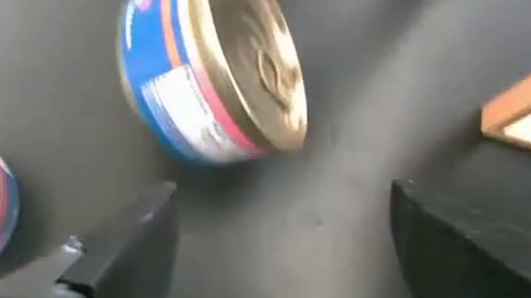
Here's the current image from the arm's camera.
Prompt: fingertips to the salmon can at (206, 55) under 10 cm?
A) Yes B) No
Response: A

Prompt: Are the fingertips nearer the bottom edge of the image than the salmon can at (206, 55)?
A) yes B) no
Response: A

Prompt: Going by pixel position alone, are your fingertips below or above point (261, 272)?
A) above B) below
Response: A

